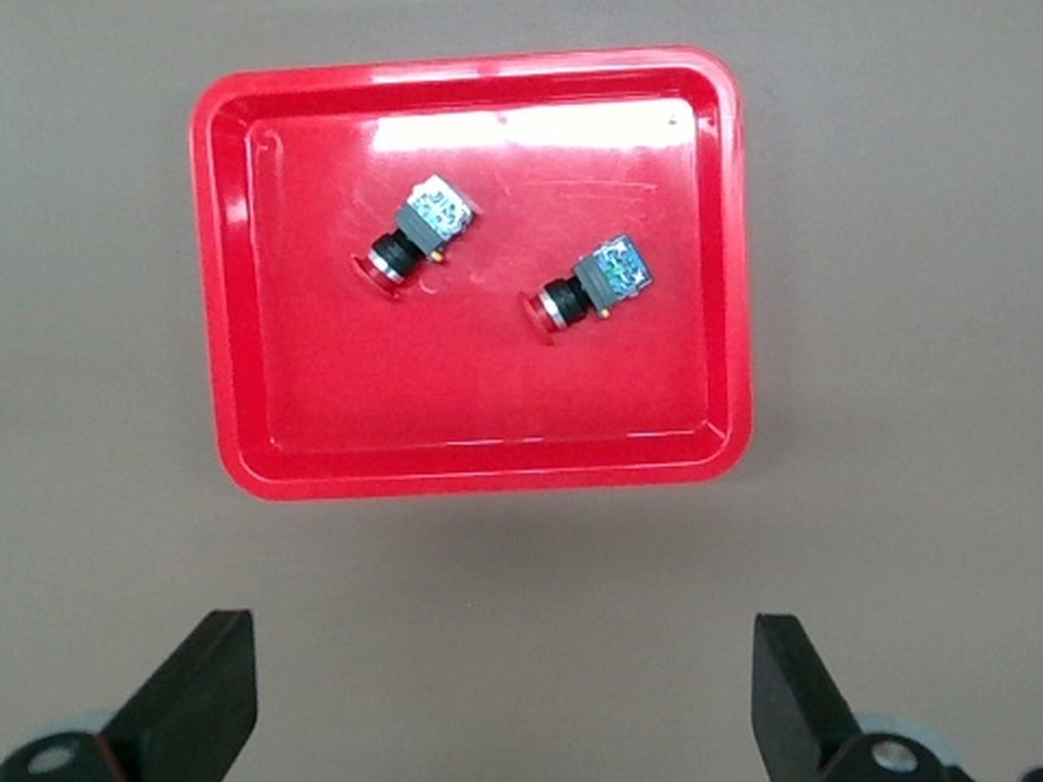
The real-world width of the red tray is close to 333 mm.
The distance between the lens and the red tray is 547 mm.
